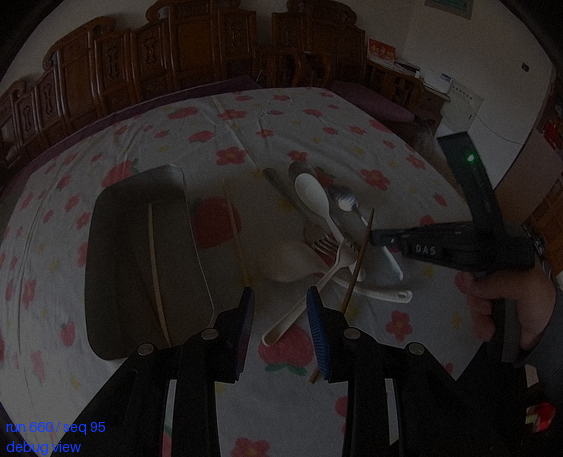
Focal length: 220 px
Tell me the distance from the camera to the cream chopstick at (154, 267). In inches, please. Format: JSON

{"value_in": 8.1}

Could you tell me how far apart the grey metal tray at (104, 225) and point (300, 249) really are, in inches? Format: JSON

{"value_in": 9.3}

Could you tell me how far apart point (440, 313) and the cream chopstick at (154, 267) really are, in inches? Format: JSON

{"value_in": 13.5}

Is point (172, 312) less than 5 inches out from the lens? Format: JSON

{"value": false}

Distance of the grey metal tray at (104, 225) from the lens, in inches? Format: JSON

{"value_in": 7.9}

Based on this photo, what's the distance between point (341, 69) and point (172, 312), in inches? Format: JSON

{"value_in": 63.0}

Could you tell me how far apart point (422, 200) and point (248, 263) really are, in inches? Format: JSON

{"value_in": 12.2}

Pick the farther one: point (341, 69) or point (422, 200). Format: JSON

{"value": "point (341, 69)"}

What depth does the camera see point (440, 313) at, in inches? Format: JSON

{"value_in": 8.0}

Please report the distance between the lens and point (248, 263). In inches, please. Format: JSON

{"value_in": 8.8}

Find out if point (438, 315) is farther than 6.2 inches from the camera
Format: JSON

{"value": true}

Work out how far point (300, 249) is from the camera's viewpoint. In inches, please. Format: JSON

{"value_in": 8.4}

